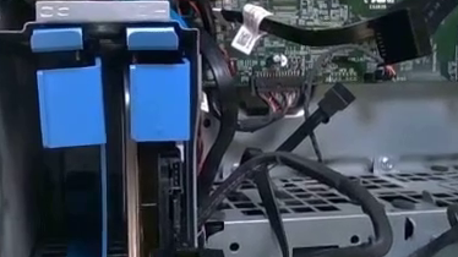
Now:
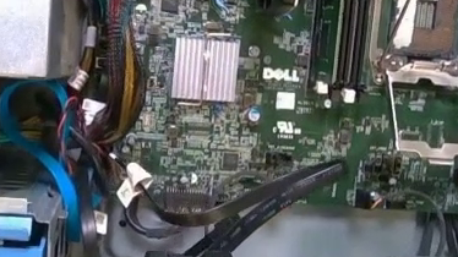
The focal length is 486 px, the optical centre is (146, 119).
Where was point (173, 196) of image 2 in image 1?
[264, 81]
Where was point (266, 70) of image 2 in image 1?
out of view
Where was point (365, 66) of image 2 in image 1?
out of view
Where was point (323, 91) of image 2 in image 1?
out of view
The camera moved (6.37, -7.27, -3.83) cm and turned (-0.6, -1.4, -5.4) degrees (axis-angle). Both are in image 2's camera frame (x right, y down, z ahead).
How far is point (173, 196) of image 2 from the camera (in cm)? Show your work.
In image 1: (264, 81)
Lens distortion: small
Corrected for the turn = (264, 81) rotated by (0.6, 1.4, 5.4) degrees = (280, 88)
Shift in y = 88 - 196 = -108 px
Pixels from centre = 88 - 119 = -31 px
Depth = (focal length * move down - pixels from centre * move ahead) / shift = (486 * (-7.27) - (-31) * (-3.83)) / (-108) = (-3533.22 - 118.73) / (-108) = -3651.95 / (-108) = 33.8 cm
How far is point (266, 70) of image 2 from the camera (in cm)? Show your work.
In image 1: out of view, so can't triangulate
Estimated depth ~ 33.5 cm
